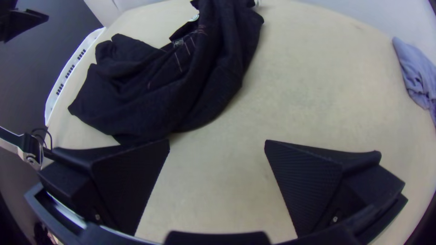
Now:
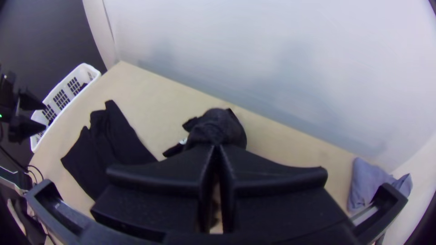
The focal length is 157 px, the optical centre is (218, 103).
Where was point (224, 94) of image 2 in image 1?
hidden
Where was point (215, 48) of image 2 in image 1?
out of view
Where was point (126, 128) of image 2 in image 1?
[131, 42]
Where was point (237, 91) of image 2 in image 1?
out of view
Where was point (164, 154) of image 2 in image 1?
[171, 38]
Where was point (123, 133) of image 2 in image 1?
[129, 46]
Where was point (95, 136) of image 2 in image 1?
[99, 60]
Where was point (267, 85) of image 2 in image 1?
out of view
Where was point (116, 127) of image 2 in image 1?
[122, 47]
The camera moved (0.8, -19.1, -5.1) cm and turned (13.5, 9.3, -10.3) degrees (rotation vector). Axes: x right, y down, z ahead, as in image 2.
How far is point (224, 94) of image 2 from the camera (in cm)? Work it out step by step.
Match in image 1: hidden, so can't triangulate
Depth by eye ≈ 62.6 cm
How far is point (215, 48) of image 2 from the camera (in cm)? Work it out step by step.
Match in image 1: out of view, so can't triangulate
Depth by eye ≈ 49.7 cm
